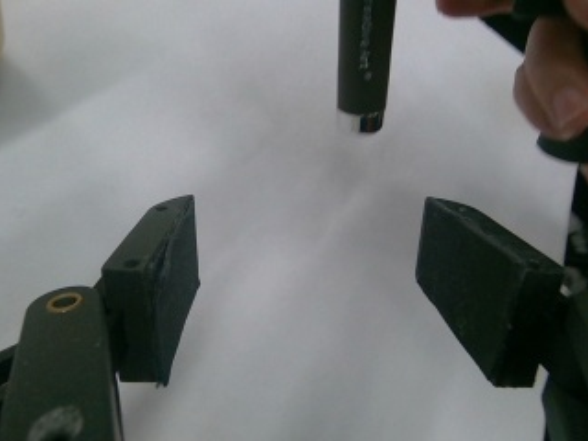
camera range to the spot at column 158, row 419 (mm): 133
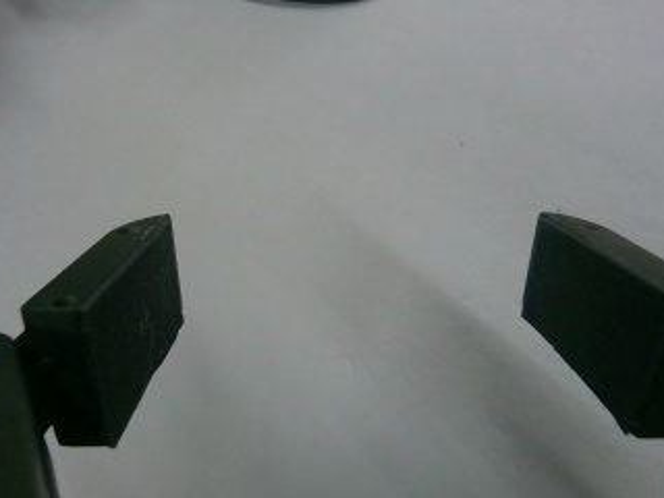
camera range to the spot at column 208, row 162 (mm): 196
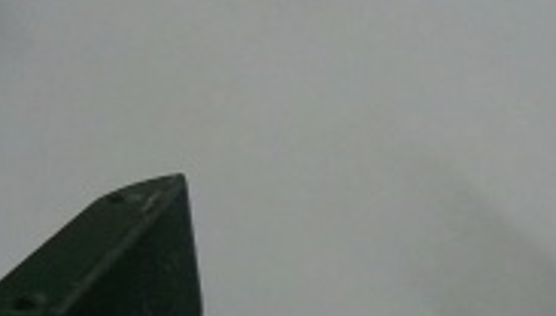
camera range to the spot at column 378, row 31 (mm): 201
